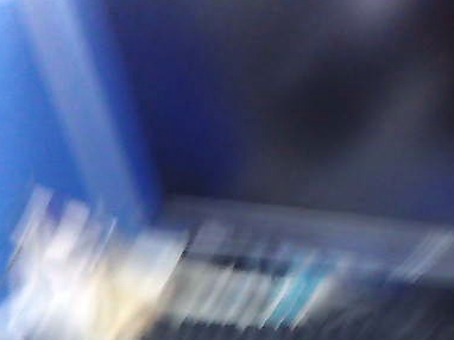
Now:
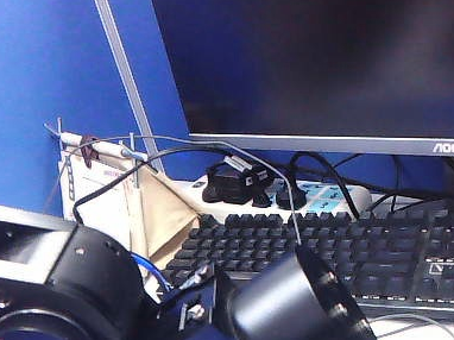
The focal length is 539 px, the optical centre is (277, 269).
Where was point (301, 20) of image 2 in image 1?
[270, 116]
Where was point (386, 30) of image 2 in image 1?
[358, 132]
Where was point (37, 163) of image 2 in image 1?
out of view
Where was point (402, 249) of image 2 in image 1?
out of view
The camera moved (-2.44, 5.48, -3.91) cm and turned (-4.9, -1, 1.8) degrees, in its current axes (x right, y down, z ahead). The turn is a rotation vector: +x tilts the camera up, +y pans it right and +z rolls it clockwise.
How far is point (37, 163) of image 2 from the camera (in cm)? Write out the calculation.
Match in image 1: out of view, so can't triangulate
Depth ≈ 71.8 cm
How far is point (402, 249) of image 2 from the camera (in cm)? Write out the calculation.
Match in image 1: out of view, so can't triangulate
Depth ≈ 54.1 cm
